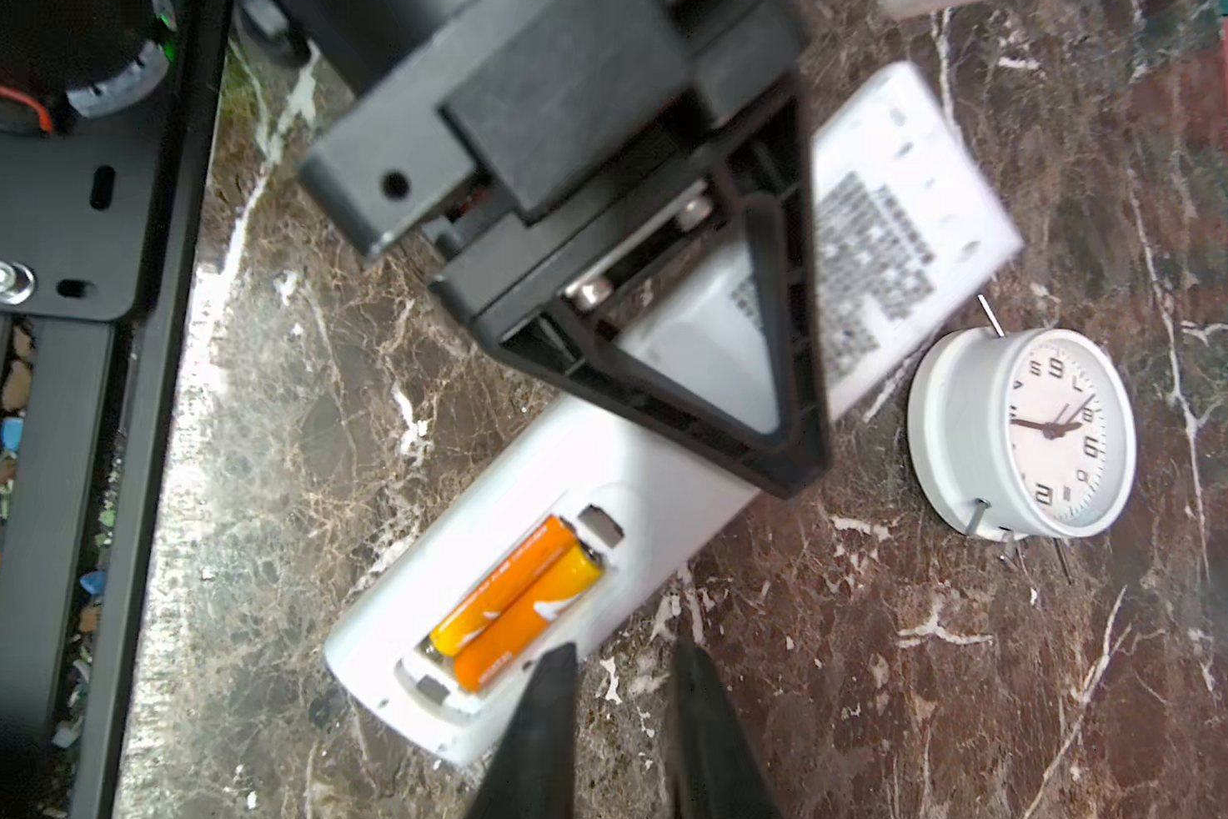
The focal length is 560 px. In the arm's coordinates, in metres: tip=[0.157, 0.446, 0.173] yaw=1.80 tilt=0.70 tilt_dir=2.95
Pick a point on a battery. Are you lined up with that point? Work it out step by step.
Battery: pixel (573, 575)
Spot straight below the gripper: (558, 619)
Error right in the image ≈ 0.003 m
Error up in the image ≈ 0.009 m
Image right, in the arm's axes = (cos(yaw), sin(yaw)) = (cos(1.80), sin(1.80)) = (-0.227, 0.974)
Image up, in the arm's axes = (-sin(yaw), cos(yaw)) = (-0.974, -0.227)
Move = error right * image right + error up * image up = 0.003 * (-0.227, 0.974) + 0.009 * (-0.974, -0.227) = (-0.009, 0.001) m
New position = tip + move = (0.157, 0.446) + (-0.009, 0.001) = (0.148, 0.447) m
Length of the move = sqrt((-0.009)^2 + 0.001^2) = 0.009 m
Lined up (within 0.02 m)? 0.009 < 0.02, so yes
